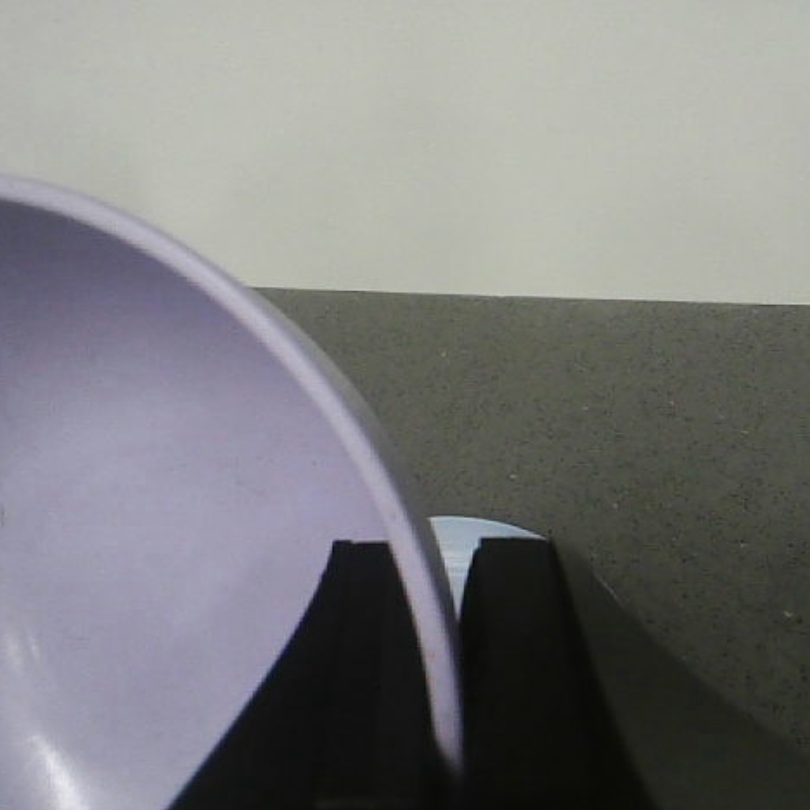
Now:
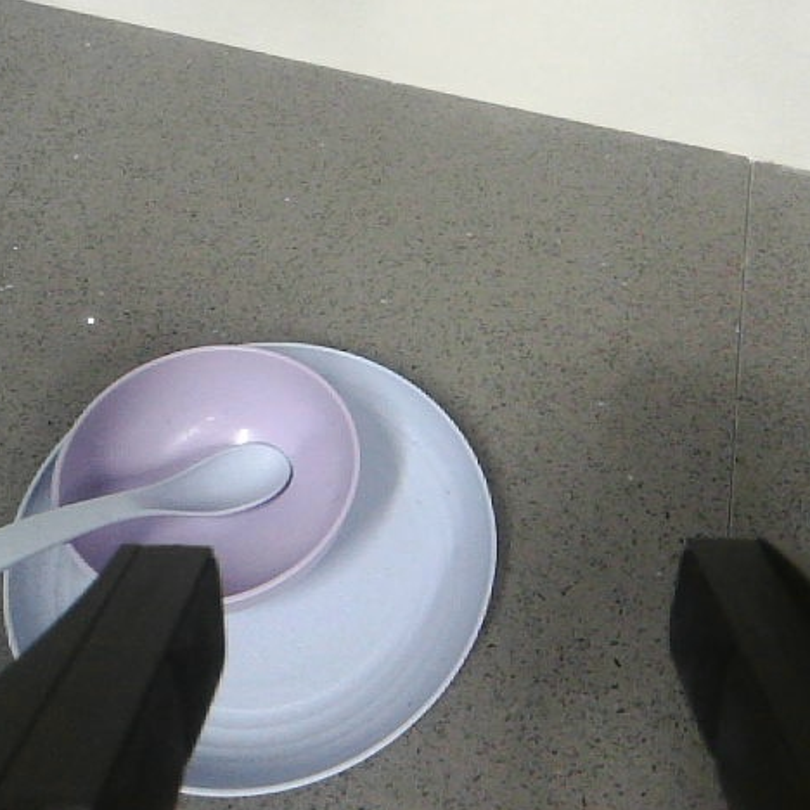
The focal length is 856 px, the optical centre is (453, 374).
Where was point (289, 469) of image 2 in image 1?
hidden
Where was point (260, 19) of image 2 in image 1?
[382, 265]
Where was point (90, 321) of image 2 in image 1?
hidden
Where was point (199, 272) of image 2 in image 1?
hidden
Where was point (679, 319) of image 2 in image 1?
[807, 457]
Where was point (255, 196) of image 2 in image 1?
[389, 404]
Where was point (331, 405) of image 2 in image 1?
hidden
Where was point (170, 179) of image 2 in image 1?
hidden
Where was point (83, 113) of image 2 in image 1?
hidden
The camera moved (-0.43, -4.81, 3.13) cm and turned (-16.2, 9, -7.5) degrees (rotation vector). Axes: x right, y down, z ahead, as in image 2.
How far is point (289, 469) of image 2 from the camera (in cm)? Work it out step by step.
Match in image 1: hidden, so can't triangulate
Estimated depth ≈ 43.5 cm
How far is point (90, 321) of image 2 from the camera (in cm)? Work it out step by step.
Match in image 1: hidden, so can't triangulate
Estimated depth ≈ 49.8 cm
